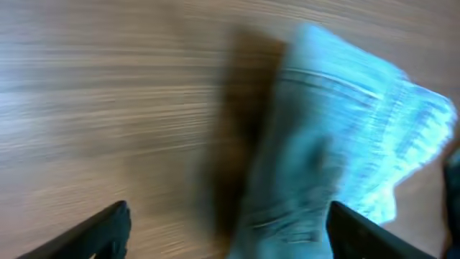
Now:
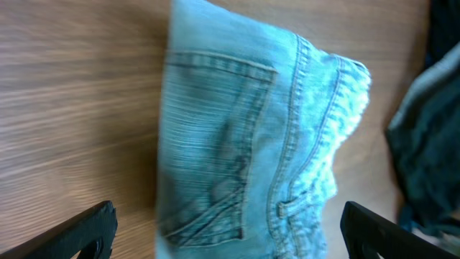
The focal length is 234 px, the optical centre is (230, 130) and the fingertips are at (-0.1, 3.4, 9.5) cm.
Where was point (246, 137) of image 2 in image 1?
[340, 151]
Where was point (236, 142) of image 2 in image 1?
[331, 154]
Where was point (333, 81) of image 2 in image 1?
[416, 111]
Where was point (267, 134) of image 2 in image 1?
[356, 151]
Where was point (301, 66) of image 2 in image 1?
[392, 94]
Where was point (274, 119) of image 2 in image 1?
[363, 138]
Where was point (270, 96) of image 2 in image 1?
[365, 117]
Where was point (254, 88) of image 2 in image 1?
[355, 109]
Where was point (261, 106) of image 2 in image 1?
[357, 125]
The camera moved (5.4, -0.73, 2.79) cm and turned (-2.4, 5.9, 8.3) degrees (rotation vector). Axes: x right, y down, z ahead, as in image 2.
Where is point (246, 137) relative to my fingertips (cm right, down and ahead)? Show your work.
Match in image 1: (340, 151)
Lens distortion: small
Without the rotation = (340, 151) rotated by (2.4, -5.9, -8.3) degrees = (313, 127)
Disparity in x = 313 − 246 = 67 px
Pixels from centre = 313 − 230 = 83 px
Depth = (focal length × move right − pixels from centre × move ahead) / disparity = (234 × 5.4 − 83 × 2.79) / 67 = (1263.6 − 231.57) / 67 = 1032.03 / 67 = 15.4 cm
Right of the camera = (x − centre x) × depth / focal length = (246 − 230) × 15.4 / 234 = 1.1 cm
Down from the camera = (y − centre y) × depth / focal length = (137 − 130) × 15.4 / 234 = 0.5 cm
Offset = (right, down, depth) − fingertips = (1.1, 0.5, 15.4) − (-0.1, 3.4, 9.5) = (1.2, -2.9, 5.9) cm
Between the fingers? no
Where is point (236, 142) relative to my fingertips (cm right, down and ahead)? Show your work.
Match in image 1: (331, 154)
Lens distortion: small
Without the rotation = (331, 154) rotated by (2.4, -5.9, -8.3) degrees = (305, 131)
Disparity in x = 305 − 236 = 69 px
Pixels from centre = 305 − 230 = 75 px
Depth = (focal length × move right − pixels from centre × move ahead) / disparity = (234 × 5.4 − 75 × 2.79) / 69 = (1263.6 − 209.25) / 69 = 1054.35 / 69 = 15.3 cm
Right of the camera = (x − centre x) × depth / focal length = (236 − 230) × 15.3 / 234 = 0.4 cm
Down from the camera = (y − centre y) × depth / focal length = (142 − 130) × 15.3 / 234 = 0.8 cm
Offset = (right, down, depth) − fingertips = (0.4, 0.8, 15.3) − (-0.1, 3.4, 9.5) = (0.5, -2.6, 5.8) cm
Between the fingers? no
